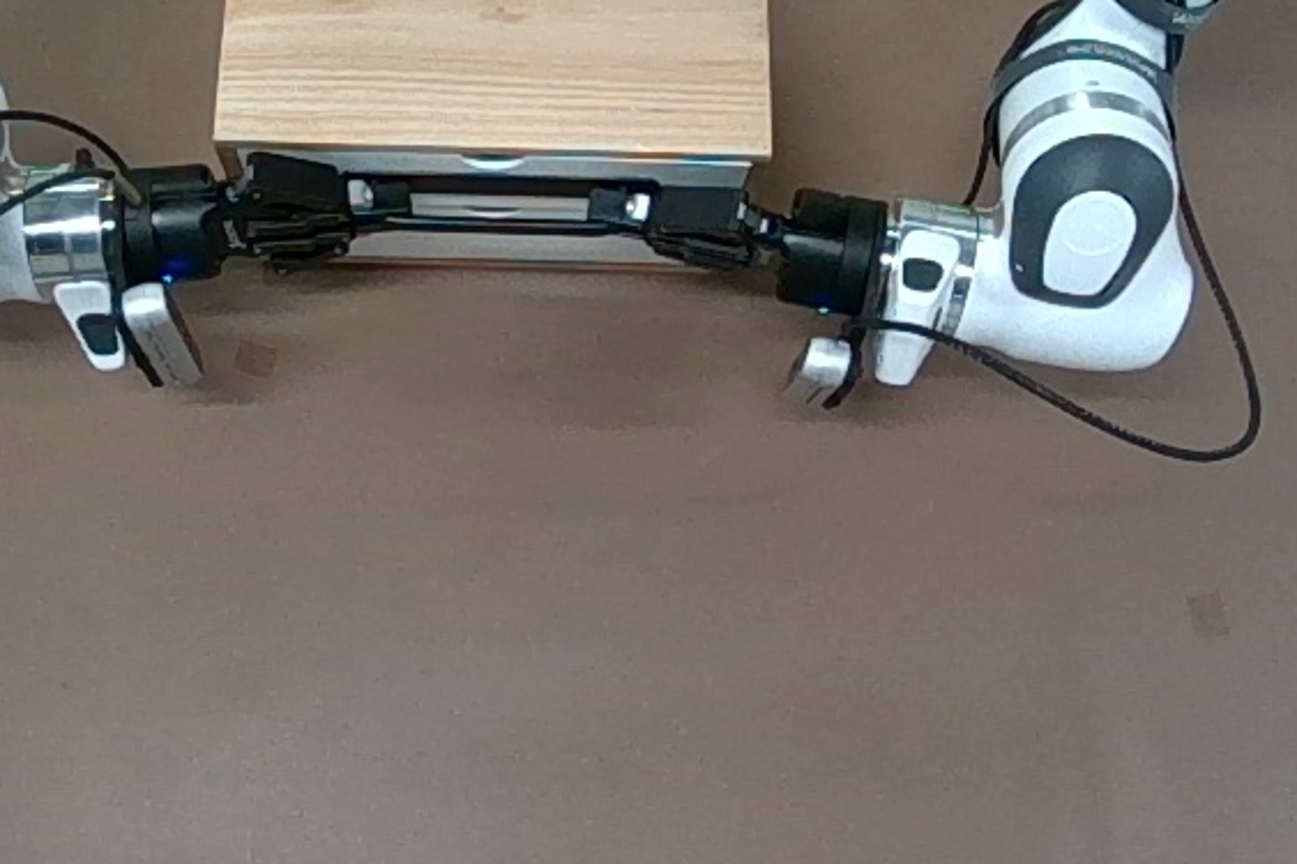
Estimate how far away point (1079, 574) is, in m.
1.058
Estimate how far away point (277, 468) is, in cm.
108.5
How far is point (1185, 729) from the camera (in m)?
1.021
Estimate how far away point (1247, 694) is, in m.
1.031
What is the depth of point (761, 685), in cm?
103.5
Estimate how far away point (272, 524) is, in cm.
107.1
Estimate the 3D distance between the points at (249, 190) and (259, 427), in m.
0.231
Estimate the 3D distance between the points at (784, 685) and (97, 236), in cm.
54.9
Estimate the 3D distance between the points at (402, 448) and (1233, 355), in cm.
61.8
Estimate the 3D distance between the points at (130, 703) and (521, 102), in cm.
48.8
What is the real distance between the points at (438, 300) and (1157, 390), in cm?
53.2
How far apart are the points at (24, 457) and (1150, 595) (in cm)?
80.6
